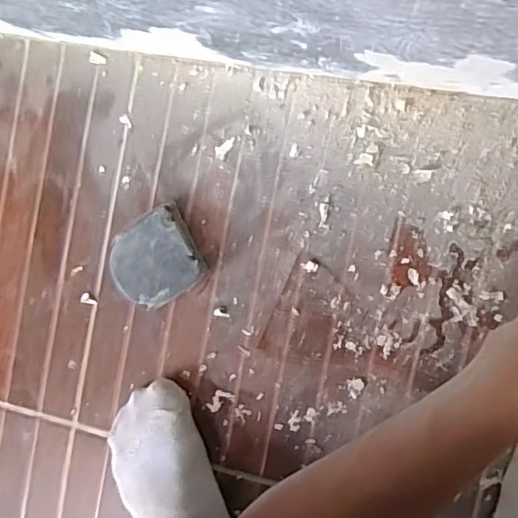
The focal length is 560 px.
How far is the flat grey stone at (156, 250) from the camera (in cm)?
52.8
